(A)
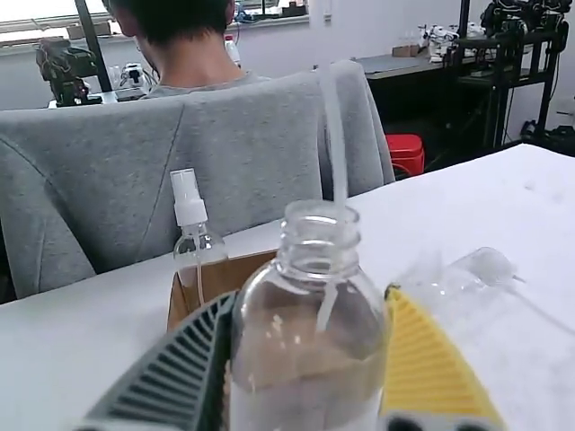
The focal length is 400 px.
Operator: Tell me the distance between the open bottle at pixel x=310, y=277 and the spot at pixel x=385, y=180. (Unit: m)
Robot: 0.551
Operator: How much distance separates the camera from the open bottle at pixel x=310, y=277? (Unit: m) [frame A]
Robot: 0.108
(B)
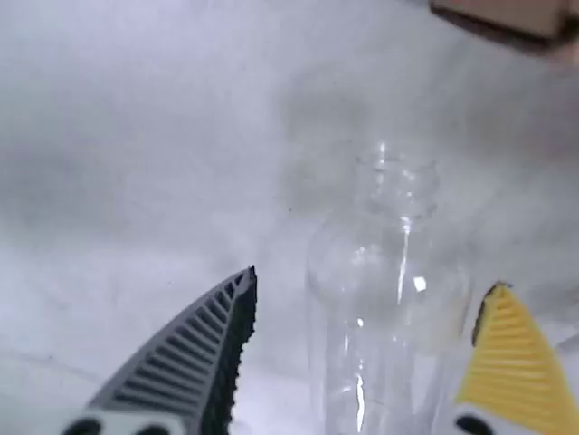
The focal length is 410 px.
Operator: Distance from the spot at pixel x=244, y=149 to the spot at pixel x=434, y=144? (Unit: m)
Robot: 0.054
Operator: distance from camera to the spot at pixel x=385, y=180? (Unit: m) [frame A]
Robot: 0.634
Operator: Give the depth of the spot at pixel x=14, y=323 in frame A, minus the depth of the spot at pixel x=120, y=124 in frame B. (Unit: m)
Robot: 0.336
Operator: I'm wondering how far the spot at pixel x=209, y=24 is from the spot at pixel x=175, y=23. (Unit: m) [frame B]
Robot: 0.008
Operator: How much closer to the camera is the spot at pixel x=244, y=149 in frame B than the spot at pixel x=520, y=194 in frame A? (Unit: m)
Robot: 0.420
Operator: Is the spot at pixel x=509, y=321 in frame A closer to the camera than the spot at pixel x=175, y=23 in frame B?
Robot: no
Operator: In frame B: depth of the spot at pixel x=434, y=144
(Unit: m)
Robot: 0.116
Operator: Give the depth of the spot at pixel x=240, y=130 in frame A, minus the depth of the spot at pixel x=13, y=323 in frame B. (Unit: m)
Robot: 0.359
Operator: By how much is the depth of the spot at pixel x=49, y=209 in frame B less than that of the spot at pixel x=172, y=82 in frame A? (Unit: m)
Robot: 0.477
